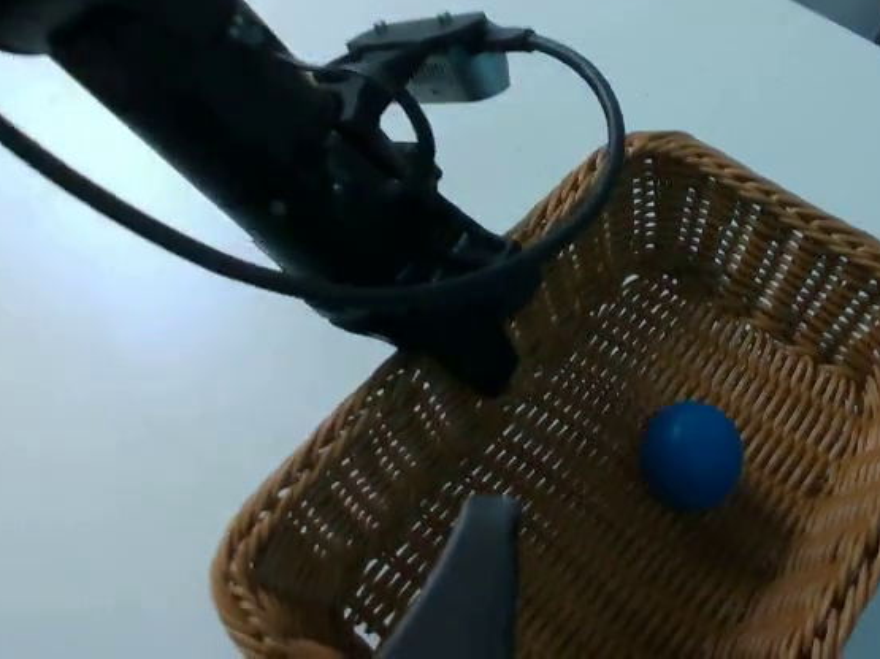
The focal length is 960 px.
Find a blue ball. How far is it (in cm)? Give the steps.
Pixel: (692, 445)
Opposite edges: (691, 401), (691, 509)
Size in pixels = 509 - 401 = 108 px
Physical size ~ 4.8 cm
Distance = focal length * physical size / size in pixels = 960 * 4.8 / 108 = 42.7 cm
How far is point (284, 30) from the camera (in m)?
0.669
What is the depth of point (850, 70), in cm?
64.5
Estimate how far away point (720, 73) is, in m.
0.645
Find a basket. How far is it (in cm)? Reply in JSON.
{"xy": [715, 290], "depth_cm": 52.3}
